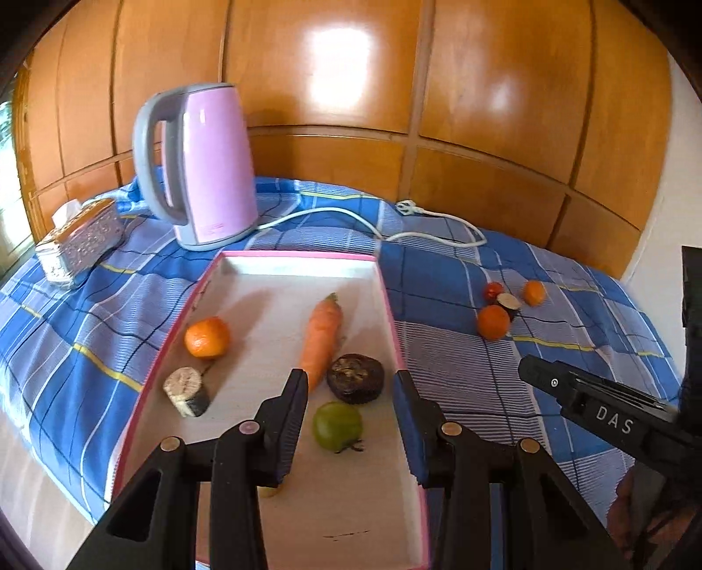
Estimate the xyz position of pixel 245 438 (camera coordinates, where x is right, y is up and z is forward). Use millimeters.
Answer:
(-31, -40, 70)

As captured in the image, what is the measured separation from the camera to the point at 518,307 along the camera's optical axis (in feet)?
0.916

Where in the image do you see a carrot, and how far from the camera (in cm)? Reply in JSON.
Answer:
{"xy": [323, 338], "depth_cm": 21.0}

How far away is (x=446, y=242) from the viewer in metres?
0.358

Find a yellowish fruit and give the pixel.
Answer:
[269, 490]

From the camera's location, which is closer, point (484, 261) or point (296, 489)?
point (296, 489)

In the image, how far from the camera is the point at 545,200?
44.2 centimetres

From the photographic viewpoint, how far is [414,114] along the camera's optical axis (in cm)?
39.1

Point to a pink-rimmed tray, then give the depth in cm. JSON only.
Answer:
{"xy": [303, 255], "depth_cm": 29.8}

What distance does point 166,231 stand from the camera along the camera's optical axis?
38.9 centimetres

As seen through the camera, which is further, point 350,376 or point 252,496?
point 350,376

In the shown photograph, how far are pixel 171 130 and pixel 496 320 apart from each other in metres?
0.444

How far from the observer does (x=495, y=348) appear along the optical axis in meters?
0.258

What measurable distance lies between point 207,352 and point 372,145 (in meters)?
0.446

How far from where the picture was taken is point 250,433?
7.2 cm

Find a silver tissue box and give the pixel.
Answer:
(79, 241)

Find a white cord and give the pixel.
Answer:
(430, 235)

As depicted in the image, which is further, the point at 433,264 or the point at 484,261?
the point at 484,261

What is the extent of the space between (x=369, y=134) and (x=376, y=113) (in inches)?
1.82

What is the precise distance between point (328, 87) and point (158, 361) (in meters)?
0.496

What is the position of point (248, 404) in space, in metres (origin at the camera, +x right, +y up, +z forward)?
(-0.075, -0.074, 0.181)

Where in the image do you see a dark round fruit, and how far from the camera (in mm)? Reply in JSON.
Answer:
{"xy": [356, 378], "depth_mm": 185}

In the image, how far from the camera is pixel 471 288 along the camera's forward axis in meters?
0.332
